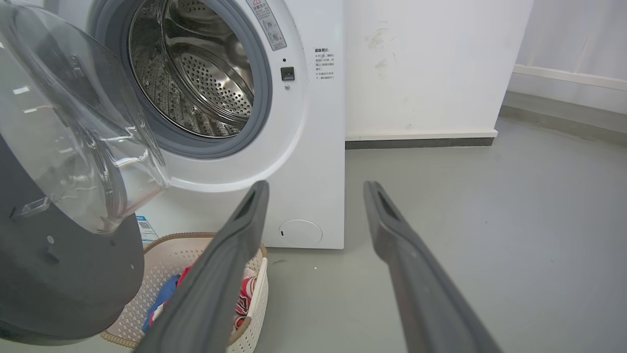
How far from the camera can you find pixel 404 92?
3.157 feet

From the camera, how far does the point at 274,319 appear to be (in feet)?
1.767

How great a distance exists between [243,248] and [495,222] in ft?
2.826

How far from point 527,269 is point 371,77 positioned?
2.543 ft

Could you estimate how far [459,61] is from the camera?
88.7 cm

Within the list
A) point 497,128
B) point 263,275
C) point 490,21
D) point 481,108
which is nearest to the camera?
point 263,275

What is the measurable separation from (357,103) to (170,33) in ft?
2.276

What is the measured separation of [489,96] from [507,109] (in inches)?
19.49

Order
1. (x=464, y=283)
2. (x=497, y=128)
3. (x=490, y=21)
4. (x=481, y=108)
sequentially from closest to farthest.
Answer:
(x=464, y=283)
(x=490, y=21)
(x=481, y=108)
(x=497, y=128)

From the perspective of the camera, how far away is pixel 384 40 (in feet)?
2.847

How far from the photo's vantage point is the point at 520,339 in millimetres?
461

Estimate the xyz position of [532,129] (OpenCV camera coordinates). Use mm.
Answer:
(1080, -213, 1143)

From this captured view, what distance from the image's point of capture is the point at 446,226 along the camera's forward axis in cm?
71.9

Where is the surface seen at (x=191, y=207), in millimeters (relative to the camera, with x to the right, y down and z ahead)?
(-296, 85, 600)

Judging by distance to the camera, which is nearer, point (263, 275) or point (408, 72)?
point (263, 275)

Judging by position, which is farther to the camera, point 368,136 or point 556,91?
point 556,91

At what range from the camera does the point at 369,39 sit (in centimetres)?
86.9

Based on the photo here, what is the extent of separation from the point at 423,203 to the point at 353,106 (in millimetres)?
474

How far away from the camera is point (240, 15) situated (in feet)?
1.215

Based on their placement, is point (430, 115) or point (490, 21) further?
point (430, 115)

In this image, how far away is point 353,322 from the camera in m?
0.520

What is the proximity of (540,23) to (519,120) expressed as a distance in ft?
1.626

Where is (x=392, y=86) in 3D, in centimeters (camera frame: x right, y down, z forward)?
(32.1, -34.4, 95.5)
